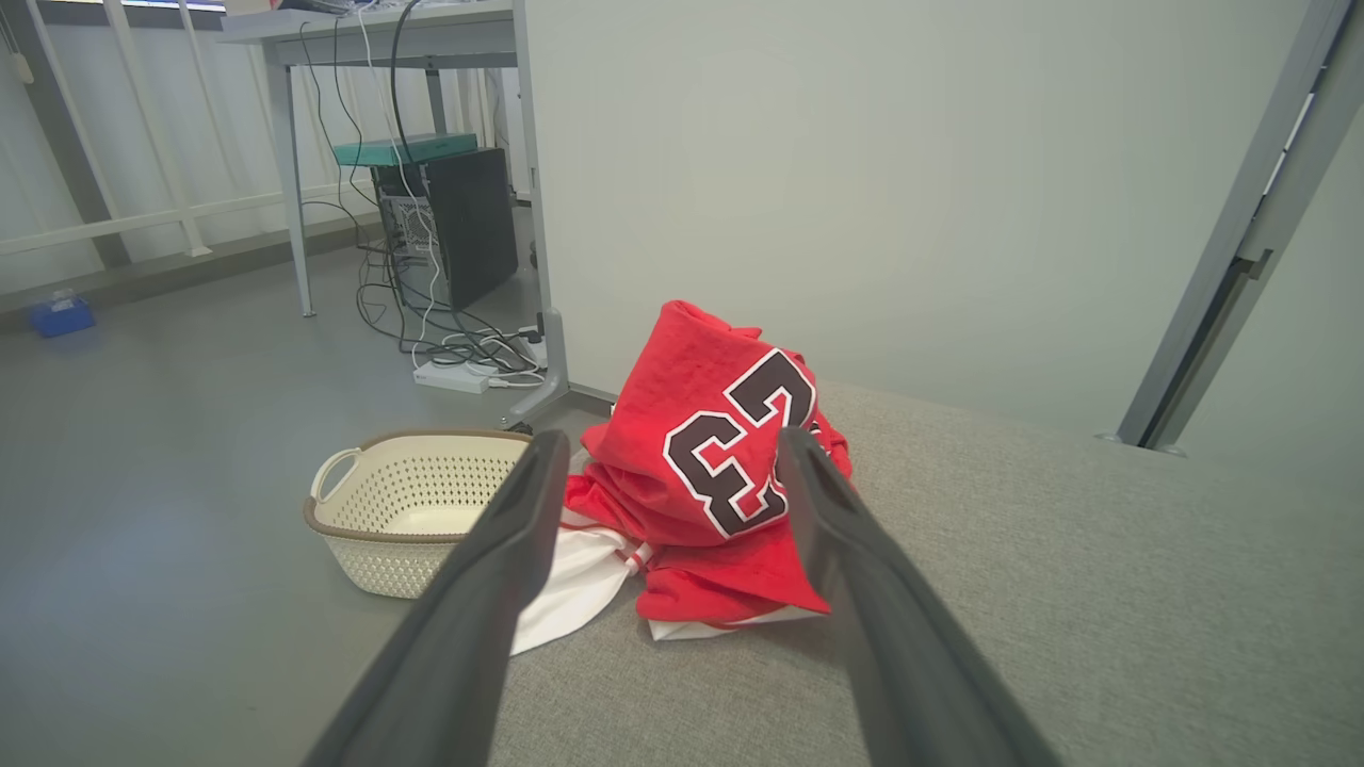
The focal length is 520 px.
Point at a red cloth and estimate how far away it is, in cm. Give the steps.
Position in the image: (679, 486)
Opposite edges: (685, 620), (734, 328)
Span in pixels = sqrt((734 - 685)^2 + (620 - 328)^2) = 296 px
Physical span: about 15.2 cm
Distance = focal length * physical span / span in pixels = 520 * 15.2 / 296 = 26.7 cm
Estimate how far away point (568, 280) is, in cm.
103.2
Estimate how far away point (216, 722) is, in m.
0.573
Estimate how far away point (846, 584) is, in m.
0.074
